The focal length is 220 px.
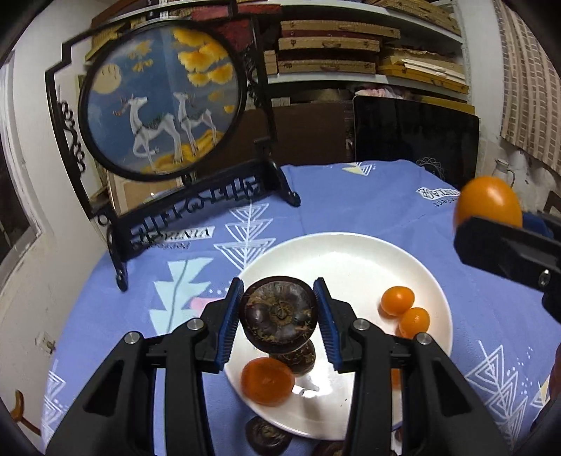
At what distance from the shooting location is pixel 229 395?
0.548 feet

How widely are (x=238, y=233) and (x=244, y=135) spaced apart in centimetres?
82.4

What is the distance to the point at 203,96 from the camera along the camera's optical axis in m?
0.305

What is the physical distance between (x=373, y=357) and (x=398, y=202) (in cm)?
41.5

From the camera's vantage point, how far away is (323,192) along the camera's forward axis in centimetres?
46.7

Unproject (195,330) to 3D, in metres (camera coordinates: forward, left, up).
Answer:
(0.072, 0.031, -0.038)

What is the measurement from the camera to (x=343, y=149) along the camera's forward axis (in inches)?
42.14

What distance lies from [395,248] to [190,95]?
1.306 ft

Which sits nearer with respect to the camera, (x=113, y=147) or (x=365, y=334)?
(x=365, y=334)

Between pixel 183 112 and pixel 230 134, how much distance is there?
98 millimetres

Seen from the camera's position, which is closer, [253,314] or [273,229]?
[253,314]

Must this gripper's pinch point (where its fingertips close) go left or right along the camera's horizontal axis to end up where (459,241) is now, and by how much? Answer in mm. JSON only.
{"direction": "right", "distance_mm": 65}

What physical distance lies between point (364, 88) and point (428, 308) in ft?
3.934

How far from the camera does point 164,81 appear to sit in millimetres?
255

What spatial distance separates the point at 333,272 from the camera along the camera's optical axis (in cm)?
27.4

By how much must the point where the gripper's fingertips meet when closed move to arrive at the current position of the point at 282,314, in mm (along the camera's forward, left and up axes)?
(-34, -3, -5)

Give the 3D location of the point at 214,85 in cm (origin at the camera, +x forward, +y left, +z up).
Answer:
(30.4, 11.0, 25.5)

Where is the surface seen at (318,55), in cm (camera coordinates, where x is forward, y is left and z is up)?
(82.4, -21.1, 90.0)

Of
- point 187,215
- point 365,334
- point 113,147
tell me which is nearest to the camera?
point 365,334

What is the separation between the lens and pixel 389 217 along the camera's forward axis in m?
0.364

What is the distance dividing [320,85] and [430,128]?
65.7 cm

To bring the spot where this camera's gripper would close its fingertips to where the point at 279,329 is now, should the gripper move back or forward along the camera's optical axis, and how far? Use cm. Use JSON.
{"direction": "back", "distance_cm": 3.8}

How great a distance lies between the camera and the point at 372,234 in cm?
33.7

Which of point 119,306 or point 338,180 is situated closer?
point 119,306

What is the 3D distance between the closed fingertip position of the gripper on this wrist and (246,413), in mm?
145

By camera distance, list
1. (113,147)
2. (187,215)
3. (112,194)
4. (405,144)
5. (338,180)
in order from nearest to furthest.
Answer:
(113,147) → (187,215) → (338,180) → (405,144) → (112,194)

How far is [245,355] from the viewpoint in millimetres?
187
